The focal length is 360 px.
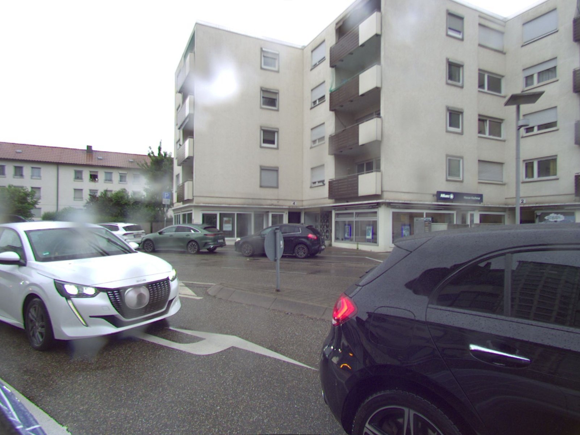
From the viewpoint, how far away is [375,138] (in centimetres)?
1890

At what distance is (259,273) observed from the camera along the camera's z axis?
35.0ft

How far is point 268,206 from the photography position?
1017 inches

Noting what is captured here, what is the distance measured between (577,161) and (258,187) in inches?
739

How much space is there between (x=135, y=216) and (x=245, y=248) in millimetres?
24502

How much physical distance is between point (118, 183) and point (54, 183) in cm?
789

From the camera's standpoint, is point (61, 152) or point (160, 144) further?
point (61, 152)

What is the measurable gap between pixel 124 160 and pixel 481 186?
51250mm

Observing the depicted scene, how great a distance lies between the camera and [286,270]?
1159 cm

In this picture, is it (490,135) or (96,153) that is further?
(96,153)

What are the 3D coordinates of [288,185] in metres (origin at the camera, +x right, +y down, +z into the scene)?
(-0.15, -2.30, 26.48)

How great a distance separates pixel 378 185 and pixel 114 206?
91.3ft

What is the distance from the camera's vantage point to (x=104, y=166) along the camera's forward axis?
171 feet

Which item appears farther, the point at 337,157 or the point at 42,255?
the point at 337,157

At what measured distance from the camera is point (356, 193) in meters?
20.4

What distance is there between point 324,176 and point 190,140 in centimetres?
912

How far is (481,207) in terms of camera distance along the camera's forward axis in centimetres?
2207

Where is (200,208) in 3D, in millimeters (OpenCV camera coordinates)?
(-5863, -583, 23680)

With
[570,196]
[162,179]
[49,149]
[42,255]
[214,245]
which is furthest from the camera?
[49,149]

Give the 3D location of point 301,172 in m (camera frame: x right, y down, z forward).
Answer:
(0.85, -3.25, 26.99)

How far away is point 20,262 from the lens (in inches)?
177

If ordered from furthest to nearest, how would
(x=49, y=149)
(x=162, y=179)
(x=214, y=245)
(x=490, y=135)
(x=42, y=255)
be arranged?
(x=49, y=149)
(x=162, y=179)
(x=490, y=135)
(x=214, y=245)
(x=42, y=255)

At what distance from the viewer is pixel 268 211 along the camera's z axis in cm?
2573
